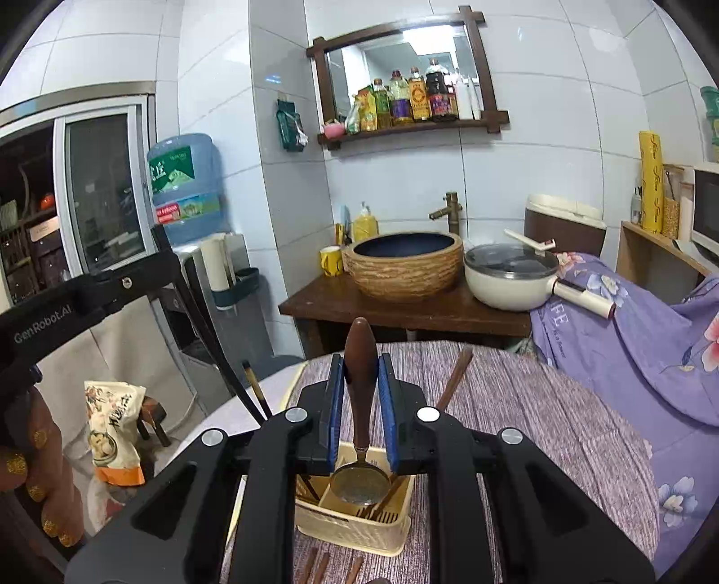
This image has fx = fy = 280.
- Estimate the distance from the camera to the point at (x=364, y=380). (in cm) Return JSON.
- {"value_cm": 11.4}
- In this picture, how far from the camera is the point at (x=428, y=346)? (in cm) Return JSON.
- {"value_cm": 58.5}
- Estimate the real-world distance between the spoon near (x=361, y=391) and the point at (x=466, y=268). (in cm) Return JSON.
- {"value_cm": 68.6}
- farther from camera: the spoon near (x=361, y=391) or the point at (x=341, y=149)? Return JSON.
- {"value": "point at (x=341, y=149)"}
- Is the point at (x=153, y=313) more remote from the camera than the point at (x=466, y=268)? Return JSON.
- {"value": true}
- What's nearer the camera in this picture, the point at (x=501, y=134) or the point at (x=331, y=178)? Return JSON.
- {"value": "point at (x=501, y=134)"}
